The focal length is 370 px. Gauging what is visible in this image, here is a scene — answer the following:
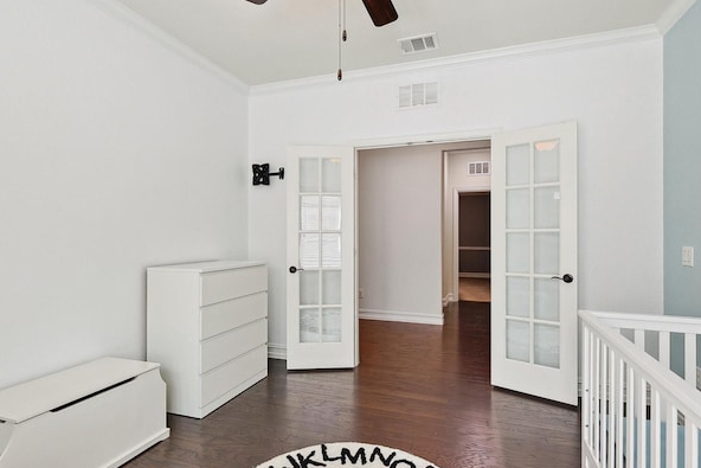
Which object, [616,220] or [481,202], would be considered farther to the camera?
[481,202]

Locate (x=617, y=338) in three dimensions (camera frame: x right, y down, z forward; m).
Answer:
(0.98, 0.38, 1.33)

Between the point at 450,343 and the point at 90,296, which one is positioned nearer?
the point at 90,296

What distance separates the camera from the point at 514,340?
2.98 m

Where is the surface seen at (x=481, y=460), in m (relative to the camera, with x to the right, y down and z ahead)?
(0.72, 1.25, 2.03)

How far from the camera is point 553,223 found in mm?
2811

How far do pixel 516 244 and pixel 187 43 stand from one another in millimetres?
3110

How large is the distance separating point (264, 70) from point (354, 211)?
1560mm

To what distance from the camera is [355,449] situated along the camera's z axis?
6.98 ft

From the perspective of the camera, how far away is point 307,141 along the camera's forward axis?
12.4ft

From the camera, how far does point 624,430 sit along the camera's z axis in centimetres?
169

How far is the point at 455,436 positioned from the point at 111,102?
121 inches

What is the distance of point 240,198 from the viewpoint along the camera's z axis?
3.83m

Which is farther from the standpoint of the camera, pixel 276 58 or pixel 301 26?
pixel 276 58

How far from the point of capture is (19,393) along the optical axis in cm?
185

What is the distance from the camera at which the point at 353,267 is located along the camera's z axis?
3.54 meters

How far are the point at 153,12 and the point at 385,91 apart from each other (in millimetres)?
1904

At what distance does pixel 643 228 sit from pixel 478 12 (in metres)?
1.99

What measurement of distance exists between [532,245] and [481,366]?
132 cm

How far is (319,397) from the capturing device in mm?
2870

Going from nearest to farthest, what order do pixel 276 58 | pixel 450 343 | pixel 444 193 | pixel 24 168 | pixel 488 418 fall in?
1. pixel 24 168
2. pixel 488 418
3. pixel 276 58
4. pixel 450 343
5. pixel 444 193

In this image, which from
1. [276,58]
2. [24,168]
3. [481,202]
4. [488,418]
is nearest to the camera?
[24,168]

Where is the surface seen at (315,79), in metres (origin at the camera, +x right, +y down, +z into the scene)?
(-0.34, -1.50, 3.65)
